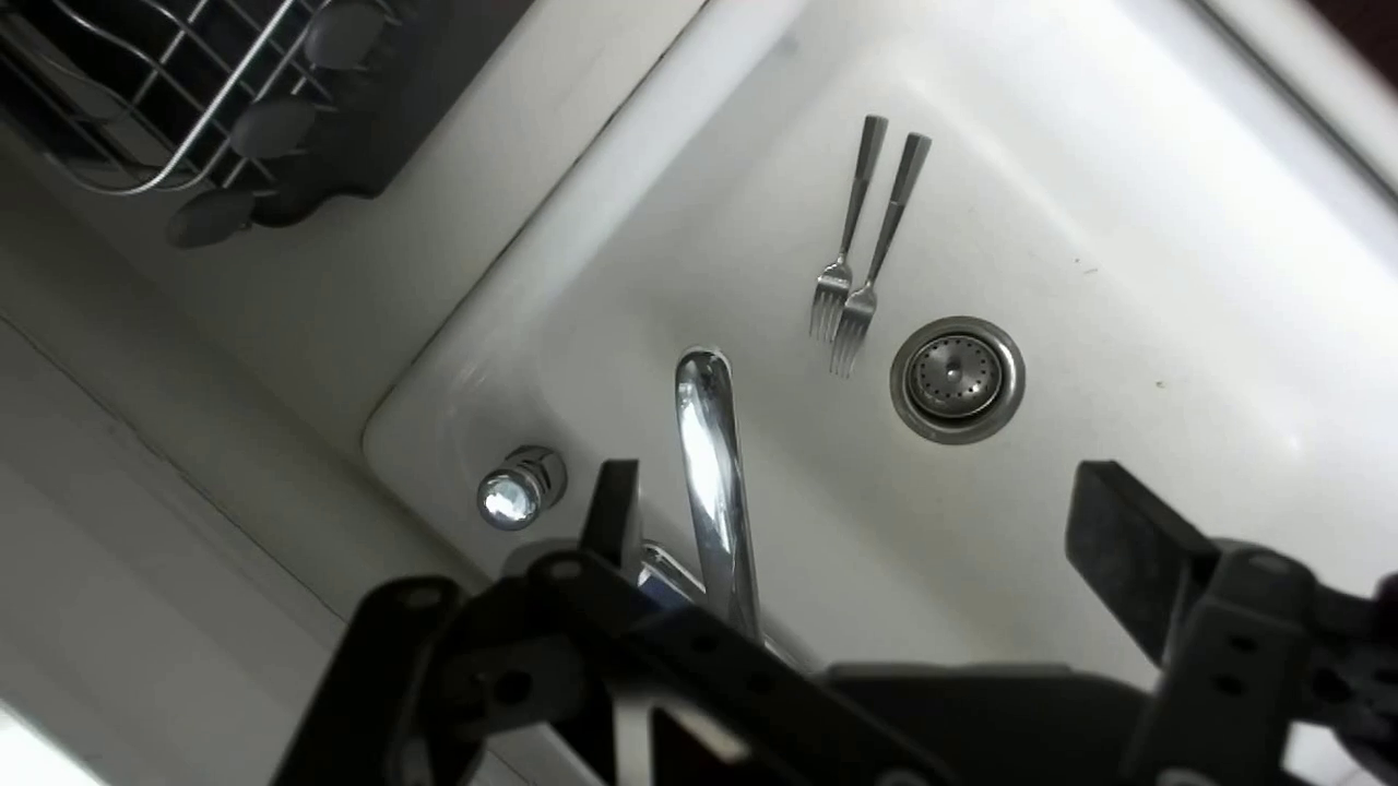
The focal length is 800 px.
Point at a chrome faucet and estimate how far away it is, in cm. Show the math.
Pixel: (706, 416)
Opposite edges: (689, 500), (744, 493)
Span in the image = √((744 − 689)² + (500 − 493)²) = 55 px
True span ≈ 2.5 cm
Distance from the camera = focal length × true span / span in the image = 800 × 2.5 / 55 = 36.4 cm
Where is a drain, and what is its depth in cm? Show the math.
Pixel: (958, 364)
Opposite edges: (890, 380), (1023, 380)
Span in the image = 1023 − 890 = 133 px
True span ≈ 11.3 cm
Distance from the camera = focal length × true span / span in the image = 800 × 11.3 / 133 = 68.0 cm
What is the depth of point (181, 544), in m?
0.452
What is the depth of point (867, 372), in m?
0.703
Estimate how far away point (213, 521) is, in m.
0.476
